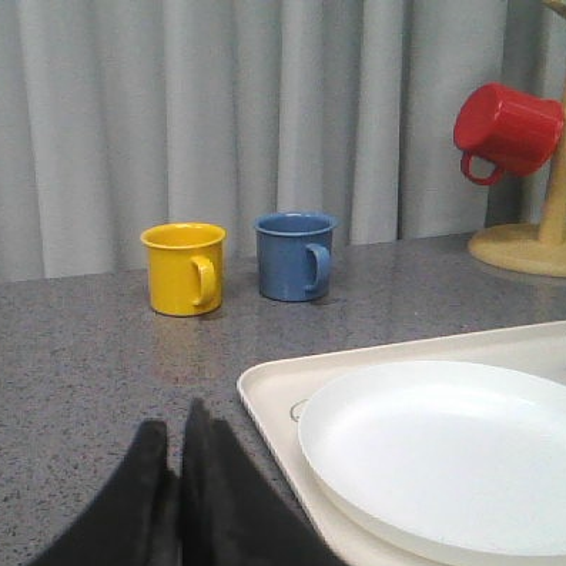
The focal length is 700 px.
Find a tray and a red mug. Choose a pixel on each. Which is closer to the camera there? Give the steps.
Tray: pixel (280, 414), depth: about 46.4 cm
Red mug: pixel (506, 133), depth: about 65.9 cm
Depths: 46.4 < 65.9
Closer: tray
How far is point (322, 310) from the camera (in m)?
0.636
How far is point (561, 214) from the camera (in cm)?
72.8
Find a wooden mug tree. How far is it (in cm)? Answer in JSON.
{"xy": [561, 171], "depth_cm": 71.2}
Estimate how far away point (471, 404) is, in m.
0.458
